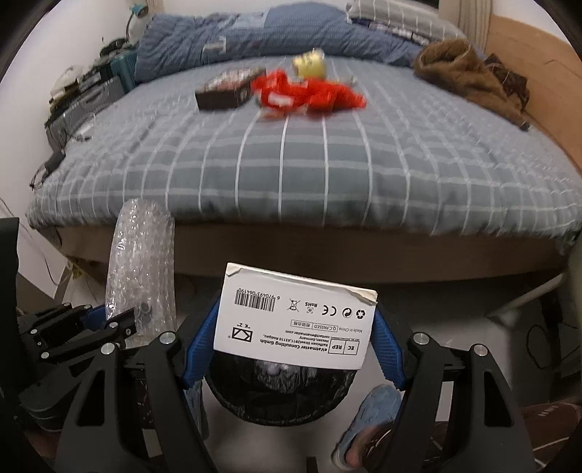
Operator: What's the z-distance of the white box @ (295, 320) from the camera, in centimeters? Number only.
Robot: 8.5
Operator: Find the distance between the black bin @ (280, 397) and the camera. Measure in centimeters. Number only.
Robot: 40.7
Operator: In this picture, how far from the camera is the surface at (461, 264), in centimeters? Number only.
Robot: 35.6
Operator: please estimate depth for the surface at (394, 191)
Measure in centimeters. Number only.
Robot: 23.4
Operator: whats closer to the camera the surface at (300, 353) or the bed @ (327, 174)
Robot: surface at (300, 353)
